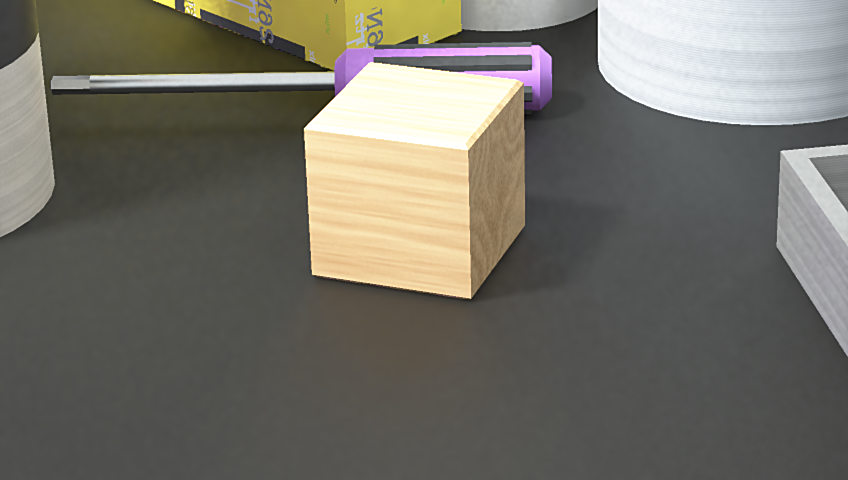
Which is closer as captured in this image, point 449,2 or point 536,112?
point 536,112

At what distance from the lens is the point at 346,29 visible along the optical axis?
0.636 m

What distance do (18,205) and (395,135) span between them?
10.2 cm

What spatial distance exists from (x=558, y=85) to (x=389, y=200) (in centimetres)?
12.2

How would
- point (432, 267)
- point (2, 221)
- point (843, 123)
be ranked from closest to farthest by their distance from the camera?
point (432, 267)
point (2, 221)
point (843, 123)

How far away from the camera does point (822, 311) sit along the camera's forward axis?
0.518m

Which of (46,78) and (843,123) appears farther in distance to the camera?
(46,78)

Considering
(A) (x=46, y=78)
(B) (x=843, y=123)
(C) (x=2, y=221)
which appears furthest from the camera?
(A) (x=46, y=78)

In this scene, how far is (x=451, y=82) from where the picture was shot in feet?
1.778

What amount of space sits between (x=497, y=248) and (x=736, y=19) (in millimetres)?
99

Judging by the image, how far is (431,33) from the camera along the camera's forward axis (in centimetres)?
65.9

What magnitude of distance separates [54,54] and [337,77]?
9.4cm

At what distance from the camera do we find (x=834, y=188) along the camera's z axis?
21.21 inches

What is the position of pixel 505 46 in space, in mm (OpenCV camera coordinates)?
(21, -49, 614)

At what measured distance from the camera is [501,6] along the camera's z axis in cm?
66.5

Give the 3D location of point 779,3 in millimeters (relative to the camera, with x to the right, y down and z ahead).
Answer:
(87, -58, 593)

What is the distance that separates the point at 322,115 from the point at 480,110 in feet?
0.113

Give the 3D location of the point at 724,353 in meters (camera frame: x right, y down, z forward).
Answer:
(0.063, 0.024, 0.506)

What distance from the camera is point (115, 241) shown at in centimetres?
56.0

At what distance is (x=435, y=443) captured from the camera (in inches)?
18.78

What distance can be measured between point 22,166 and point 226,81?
72 mm

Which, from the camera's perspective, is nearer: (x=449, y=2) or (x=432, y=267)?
(x=432, y=267)

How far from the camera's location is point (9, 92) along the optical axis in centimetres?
55.4
